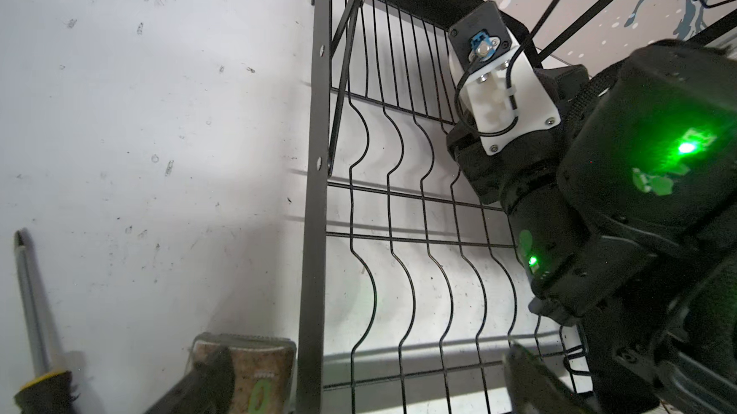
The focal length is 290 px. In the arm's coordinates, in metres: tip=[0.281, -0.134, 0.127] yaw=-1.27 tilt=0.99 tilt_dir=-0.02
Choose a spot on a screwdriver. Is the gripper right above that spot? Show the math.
Screwdriver: at (36, 320)
Going straight down, the gripper lands at: (290, 352)
Gap right in the picture ≈ -0.129 m
Gap up in the picture ≈ 0.015 m
Picture right, in the arm's axes = (cos(yaw), sin(yaw)) = (cos(-1.27), sin(-1.27)) = (0.296, -0.955)
Picture up, in the arm's axes = (-sin(yaw), cos(yaw)) = (0.955, 0.296)
Move = gap right * picture right + gap up * picture up = -0.129 * (0.296, -0.955) + 0.015 * (0.955, 0.296) = (-0.024, 0.128) m
Goal = tip + move = (0.281, -0.134) + (-0.024, 0.128) = (0.257, -0.006) m
Distance to move = sqrt((-0.024)^2 + 0.128^2) = 0.130 m
Lined up (within 0.02 m)? 0.130 >= 0.02, so no
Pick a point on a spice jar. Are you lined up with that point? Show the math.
Spice jar: at (258, 395)
Going straight down, the gripper lands at: (290, 352)
Gap right in the picture ≈ -0.024 m
Gap up in the picture ≈ -0.016 m
Picture right, in the arm's axes = (cos(yaw), sin(yaw)) = (cos(-1.27), sin(-1.27)) = (0.296, -0.955)
Picture up, in the arm's axes = (-sin(yaw), cos(yaw)) = (0.955, 0.296)
Move = gap right * picture right + gap up * picture up = -0.024 * (0.296, -0.955) + (-0.016) * (0.955, 0.296) = (-0.022, 0.018) m
Goal = tip + move = (0.281, -0.134) + (-0.022, 0.018) = (0.259, -0.116) m
Distance to move = sqrt((-0.022)^2 + 0.018^2) = 0.028 m
Lined up (within 0.02 m)? 0.028 >= 0.02, so no
